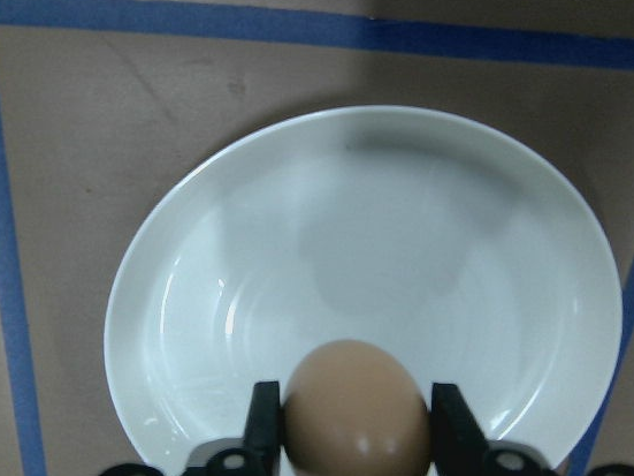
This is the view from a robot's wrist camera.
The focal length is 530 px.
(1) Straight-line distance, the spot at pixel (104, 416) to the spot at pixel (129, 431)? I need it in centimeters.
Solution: 2.8 centimeters
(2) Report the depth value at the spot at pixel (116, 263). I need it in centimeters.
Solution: 19.4 centimeters
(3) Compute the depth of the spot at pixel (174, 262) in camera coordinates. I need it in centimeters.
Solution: 18.6 centimeters
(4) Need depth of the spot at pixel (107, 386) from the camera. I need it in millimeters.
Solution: 212 millimeters
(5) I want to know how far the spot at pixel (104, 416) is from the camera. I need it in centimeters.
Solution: 21.7 centimeters
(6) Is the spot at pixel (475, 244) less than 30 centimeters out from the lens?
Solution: Yes
